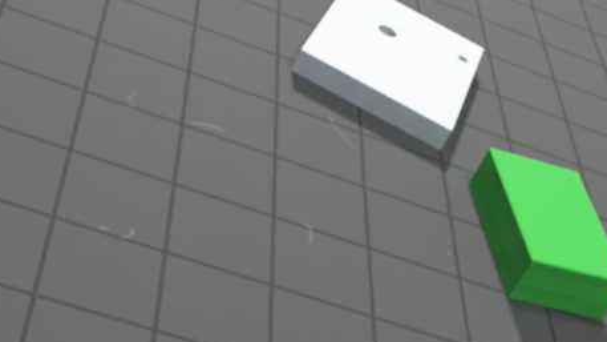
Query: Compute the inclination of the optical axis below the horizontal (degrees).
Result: 32
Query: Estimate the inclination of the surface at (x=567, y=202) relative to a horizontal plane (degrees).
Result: 0
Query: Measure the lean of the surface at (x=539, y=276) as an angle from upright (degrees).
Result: 0
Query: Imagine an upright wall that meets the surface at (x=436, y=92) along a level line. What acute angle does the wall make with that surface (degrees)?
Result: 90
